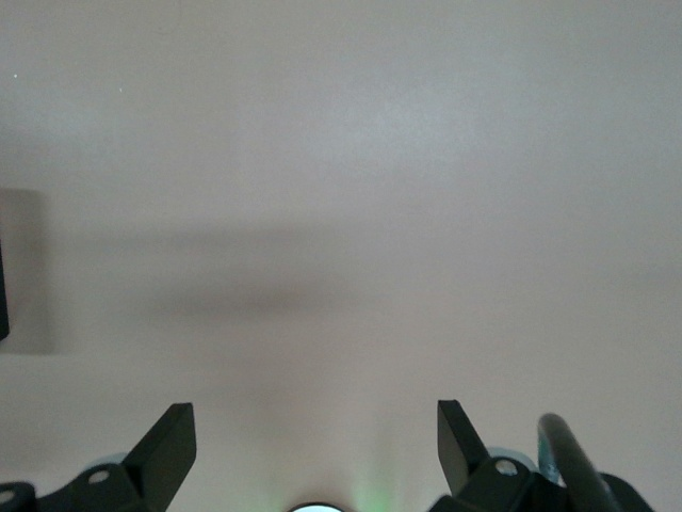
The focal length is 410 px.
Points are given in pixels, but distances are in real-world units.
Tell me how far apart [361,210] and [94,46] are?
0.420 metres

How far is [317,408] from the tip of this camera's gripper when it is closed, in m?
0.524

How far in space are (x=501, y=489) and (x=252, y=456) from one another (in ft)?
2.171

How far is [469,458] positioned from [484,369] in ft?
1.891

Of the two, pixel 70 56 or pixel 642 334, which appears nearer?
pixel 70 56

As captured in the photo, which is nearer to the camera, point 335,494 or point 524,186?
point 524,186

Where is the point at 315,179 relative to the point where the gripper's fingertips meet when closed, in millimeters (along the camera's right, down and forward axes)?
(-28, -170, 420)

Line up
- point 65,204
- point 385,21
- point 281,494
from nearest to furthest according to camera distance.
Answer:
1. point 385,21
2. point 65,204
3. point 281,494

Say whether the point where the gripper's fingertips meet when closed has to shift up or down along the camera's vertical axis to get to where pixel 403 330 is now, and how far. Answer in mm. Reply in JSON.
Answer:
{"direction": "down", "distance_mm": 51}

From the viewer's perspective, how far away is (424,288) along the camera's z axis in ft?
2.028

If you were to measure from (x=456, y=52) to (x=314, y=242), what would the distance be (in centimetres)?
32.4

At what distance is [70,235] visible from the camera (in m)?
0.594

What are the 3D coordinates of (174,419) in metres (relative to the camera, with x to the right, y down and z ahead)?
(-0.056, 0.054, 0.136)

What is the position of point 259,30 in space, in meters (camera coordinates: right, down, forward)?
(-0.112, -0.302, 0.544)

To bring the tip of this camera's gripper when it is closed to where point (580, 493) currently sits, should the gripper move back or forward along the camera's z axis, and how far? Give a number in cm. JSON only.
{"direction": "back", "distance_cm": 6.8}

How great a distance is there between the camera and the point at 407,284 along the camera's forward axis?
0.616 metres

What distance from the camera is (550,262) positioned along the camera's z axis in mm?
613

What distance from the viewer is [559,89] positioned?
1.849 ft

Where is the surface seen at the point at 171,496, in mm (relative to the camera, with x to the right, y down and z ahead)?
(-54, 75, 128)

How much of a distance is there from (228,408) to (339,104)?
1.610ft

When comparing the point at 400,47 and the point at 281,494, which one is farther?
the point at 281,494

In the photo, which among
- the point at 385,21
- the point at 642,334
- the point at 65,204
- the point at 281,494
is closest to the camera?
the point at 385,21

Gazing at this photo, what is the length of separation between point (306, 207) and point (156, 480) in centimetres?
49.2

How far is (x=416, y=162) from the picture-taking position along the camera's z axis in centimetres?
58.1

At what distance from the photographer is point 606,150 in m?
0.581

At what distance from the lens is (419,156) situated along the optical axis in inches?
22.81

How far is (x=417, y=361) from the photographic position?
0.641m
